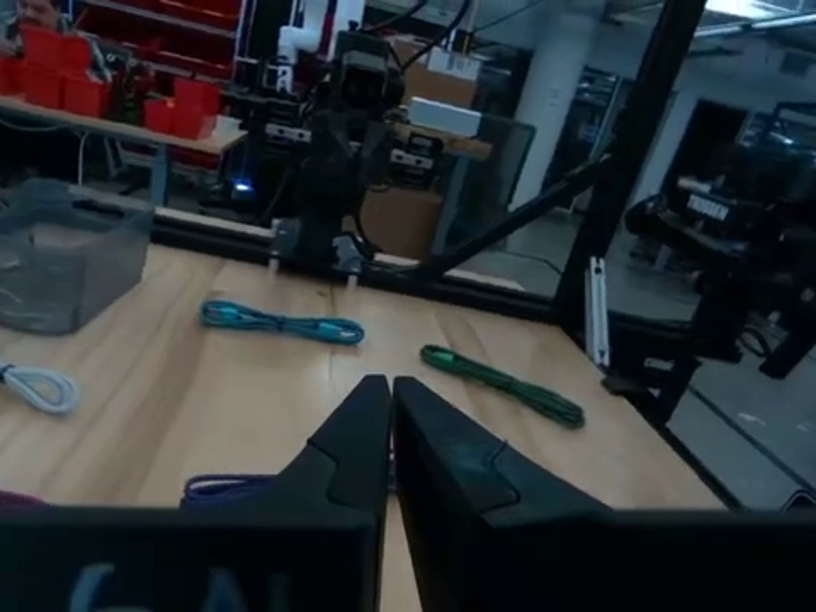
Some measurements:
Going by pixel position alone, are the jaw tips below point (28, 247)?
yes
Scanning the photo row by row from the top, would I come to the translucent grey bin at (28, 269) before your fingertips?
yes
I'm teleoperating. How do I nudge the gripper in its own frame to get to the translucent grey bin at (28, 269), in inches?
10.6 in to the left; 2.5 in down; 12.9 in forward
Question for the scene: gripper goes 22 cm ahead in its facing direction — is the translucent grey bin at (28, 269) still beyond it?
yes
